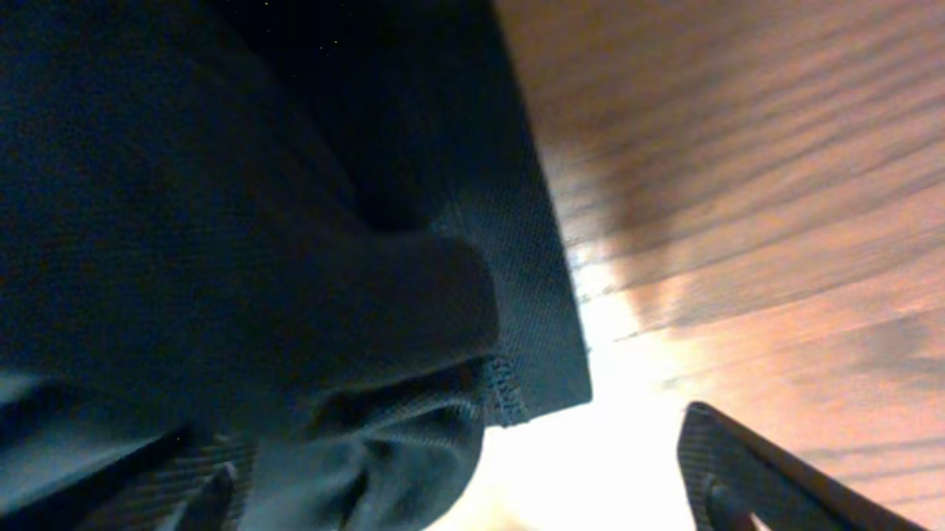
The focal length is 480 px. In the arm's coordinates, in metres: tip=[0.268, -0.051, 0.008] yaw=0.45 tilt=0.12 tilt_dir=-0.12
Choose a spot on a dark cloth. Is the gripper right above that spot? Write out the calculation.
Dark cloth: at (389, 337)
Where the gripper would land: (462, 398)
Error right in the picture ≈ -0.014 m
Error up in the picture ≈ 0.022 m
Picture right, in the arm's axes = (cos(yaw), sin(yaw)) = (cos(0.45), sin(0.45)) = (0.900, 0.435)
Picture up, in the arm's axes = (-sin(yaw), cos(yaw)) = (-0.435, 0.900)
Move = error right × picture right + error up × picture up = -0.014 × (0.900, 0.435) + 0.022 × (-0.435, 0.900) = (-0.022, 0.014) m
New position = tip + move = (0.268, -0.051) + (-0.022, 0.014) = (0.246, -0.037) m
Distance to move = √((-0.022)² + 0.014²) = 0.026 m
Lined up (within 0.02 m)? 0.026 ≥ 0.02, so no
